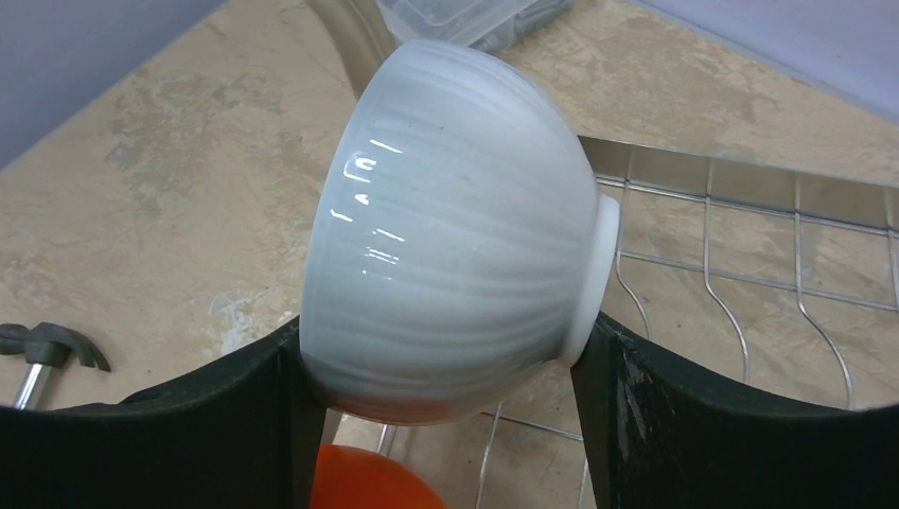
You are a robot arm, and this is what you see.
Query: Tell me how much farther the gripper must advance to line up with the hammer.
(A) 1.7 centimeters (B) 5.9 centimeters (C) 3.9 centimeters (D) 2.6 centimeters
Result: C
Query: fingertips to the dish rack at pixel (x=797, y=216), forward component along the gripper's pointing direction only?
(A) 6.4 centimeters (B) 15.7 centimeters (C) 10.0 centimeters (D) 4.0 centimeters
Result: C
Query: How big is the sideways gap from the hand to the white bowl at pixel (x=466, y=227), and which way in centimetres?
Result: 0.3 centimeters right.
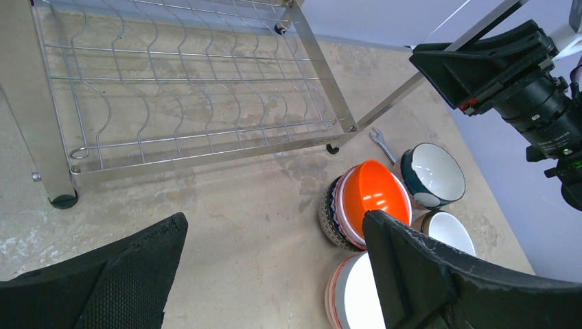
Query: Tell me how much farther the gripper must advance to line up with the orange bowl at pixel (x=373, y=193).
(A) 16.0 centimeters (B) 7.3 centimeters (C) 3.3 centimeters
Result: A
Query: How big is the sideways gap from the hand to the orange bowl, and which way?
(A) 11.2 centimeters right (B) 11.2 centimeters left
Result: A
